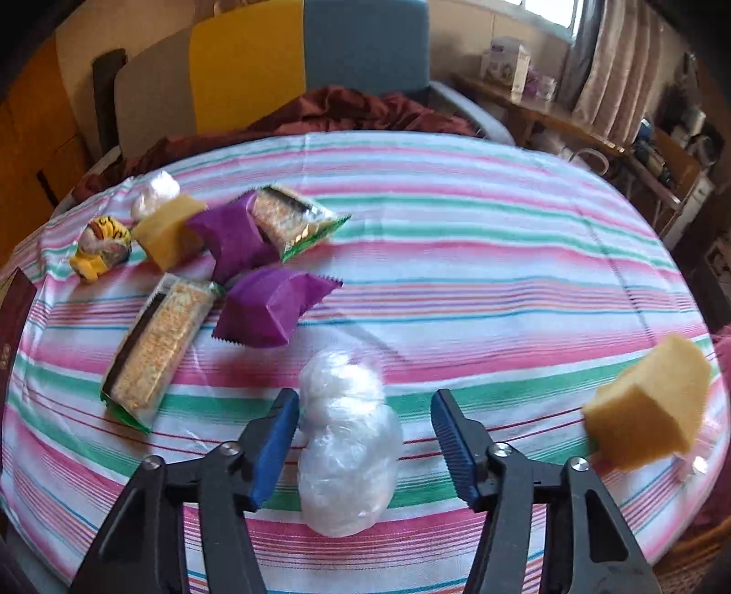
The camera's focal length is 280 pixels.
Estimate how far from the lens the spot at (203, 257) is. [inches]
Estimated at 7.7 inches.
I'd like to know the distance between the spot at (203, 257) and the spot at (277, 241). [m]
They're about 0.074 meters apart.
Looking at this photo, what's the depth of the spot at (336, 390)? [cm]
Estimated at 10.1 centimeters.
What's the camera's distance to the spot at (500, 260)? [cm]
It's roughly 19.7 centimeters from the lens.
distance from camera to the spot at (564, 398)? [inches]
Somewhere near 5.3 inches.
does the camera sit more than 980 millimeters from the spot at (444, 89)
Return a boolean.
false
